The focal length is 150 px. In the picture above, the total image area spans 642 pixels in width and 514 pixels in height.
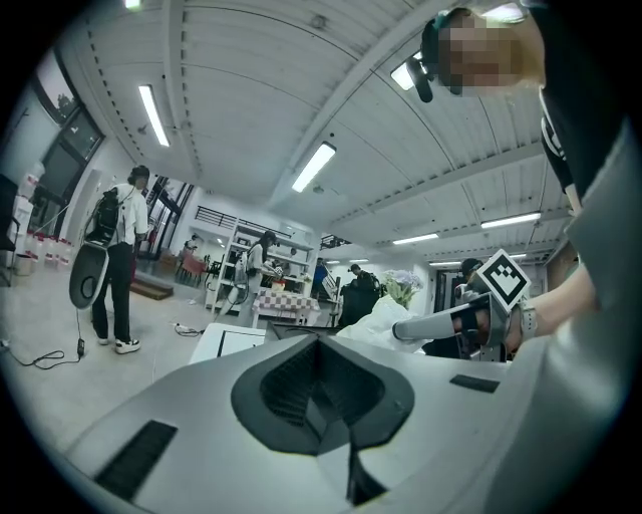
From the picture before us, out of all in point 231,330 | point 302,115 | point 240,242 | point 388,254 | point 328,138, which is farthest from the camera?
point 388,254

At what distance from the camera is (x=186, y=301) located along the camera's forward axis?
2.44 meters

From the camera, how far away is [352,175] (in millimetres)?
2478

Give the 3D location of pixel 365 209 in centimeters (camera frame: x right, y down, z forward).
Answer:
(101.4, -107.5, 334.5)

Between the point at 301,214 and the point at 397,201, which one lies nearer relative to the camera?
the point at 397,201

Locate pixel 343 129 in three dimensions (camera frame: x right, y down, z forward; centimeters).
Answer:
(28.4, -165.1, 162.6)

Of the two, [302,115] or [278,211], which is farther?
[278,211]

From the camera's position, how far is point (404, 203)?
2634 mm

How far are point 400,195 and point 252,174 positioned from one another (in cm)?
301.8

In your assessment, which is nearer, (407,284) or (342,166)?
(407,284)

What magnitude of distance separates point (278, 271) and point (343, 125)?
2.07m

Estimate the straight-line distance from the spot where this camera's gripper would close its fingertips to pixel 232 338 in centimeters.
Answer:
36.2

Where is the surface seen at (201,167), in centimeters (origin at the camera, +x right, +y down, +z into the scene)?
(-270.3, -199.3, 258.5)

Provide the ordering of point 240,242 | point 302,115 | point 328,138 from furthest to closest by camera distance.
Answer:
1. point 240,242
2. point 328,138
3. point 302,115

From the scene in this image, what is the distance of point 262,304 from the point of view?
5.893ft

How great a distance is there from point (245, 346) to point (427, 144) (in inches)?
102.34

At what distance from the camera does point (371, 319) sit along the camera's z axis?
0.21m

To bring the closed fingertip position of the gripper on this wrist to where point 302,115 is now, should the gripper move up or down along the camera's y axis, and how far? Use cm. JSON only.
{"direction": "up", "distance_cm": 181.7}

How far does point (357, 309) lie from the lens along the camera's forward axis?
2041 millimetres

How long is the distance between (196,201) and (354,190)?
19.782 feet

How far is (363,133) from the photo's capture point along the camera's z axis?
1.63 meters

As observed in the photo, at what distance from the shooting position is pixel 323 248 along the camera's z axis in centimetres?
526.1

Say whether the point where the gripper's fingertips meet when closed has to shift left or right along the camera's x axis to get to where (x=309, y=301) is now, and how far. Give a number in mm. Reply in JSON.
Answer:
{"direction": "left", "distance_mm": 178}

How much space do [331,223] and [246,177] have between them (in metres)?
2.59

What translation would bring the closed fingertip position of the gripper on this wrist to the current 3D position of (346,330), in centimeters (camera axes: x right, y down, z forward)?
(3.0, 6.1, 10.5)

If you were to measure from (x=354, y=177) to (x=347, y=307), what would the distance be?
7.242 feet

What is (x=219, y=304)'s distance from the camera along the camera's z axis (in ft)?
9.23
